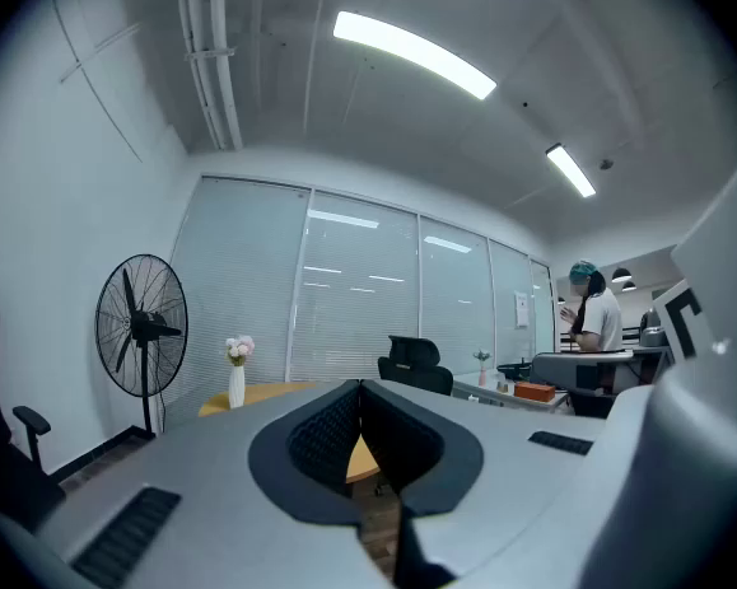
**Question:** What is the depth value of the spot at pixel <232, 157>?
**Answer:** 1.40 meters

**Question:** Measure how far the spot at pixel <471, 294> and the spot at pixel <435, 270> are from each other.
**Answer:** 0.56 meters

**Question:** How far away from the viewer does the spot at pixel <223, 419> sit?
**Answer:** 0.06 meters

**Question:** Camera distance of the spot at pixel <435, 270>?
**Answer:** 1.94 meters

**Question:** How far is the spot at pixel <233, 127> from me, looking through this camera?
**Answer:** 1.19 meters

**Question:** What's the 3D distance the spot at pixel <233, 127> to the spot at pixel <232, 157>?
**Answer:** 0.29 meters

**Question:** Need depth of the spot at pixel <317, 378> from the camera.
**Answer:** 1.44 meters

